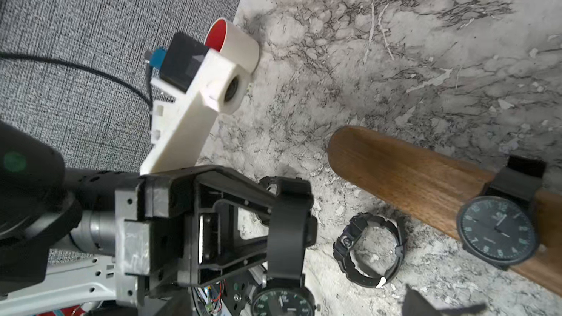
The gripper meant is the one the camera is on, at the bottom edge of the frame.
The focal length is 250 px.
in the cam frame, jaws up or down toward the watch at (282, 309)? down
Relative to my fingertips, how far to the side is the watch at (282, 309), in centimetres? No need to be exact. left by 1
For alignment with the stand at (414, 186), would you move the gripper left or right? right
